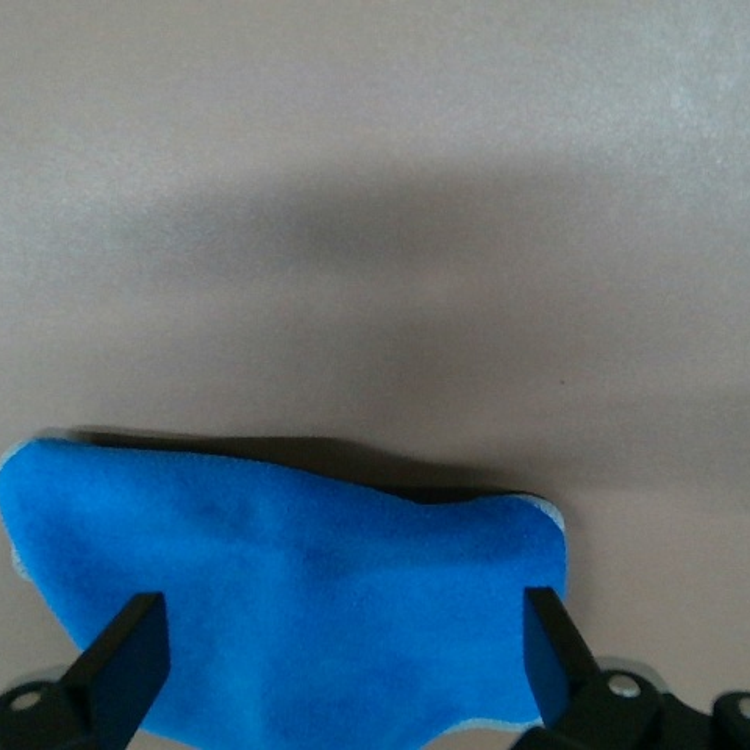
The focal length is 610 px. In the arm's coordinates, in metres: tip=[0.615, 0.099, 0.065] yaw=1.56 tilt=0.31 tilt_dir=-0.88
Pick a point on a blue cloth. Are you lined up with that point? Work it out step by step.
Blue cloth: at (347, 616)
Going straight down, the gripper lands at: (386, 513)
Error right in the picture ≈ -0.015 m
Error up in the picture ≈ -0.043 m
Picture right, in the arm's axes = (cos(yaw), sin(yaw)) = (cos(1.56), sin(1.56)) = (0.011, 1.000)
Picture up, in the arm's axes = (-sin(yaw), cos(yaw)) = (-1.000, 0.011)
Move = error right × picture right + error up × picture up = -0.015 × (0.011, 1.000) + (-0.043) × (-1.000, 0.011) = (0.043, -0.015) m
New position = tip + move = (0.615, 0.099) + (0.043, -0.015) = (0.658, 0.084) m
Length of the move = √(0.043² + (-0.015)²) = 0.046 m
Lined up (within 0.02 m)? 0.046 ≥ 0.02, so no
